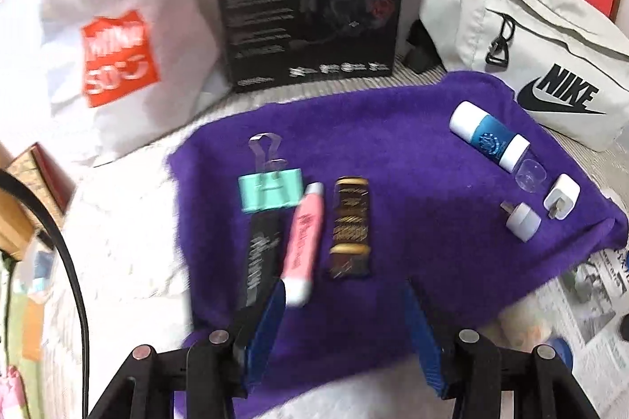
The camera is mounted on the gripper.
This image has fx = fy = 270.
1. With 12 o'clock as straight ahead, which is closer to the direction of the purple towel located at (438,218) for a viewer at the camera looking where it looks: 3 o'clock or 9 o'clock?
3 o'clock
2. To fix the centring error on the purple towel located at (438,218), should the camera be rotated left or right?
right
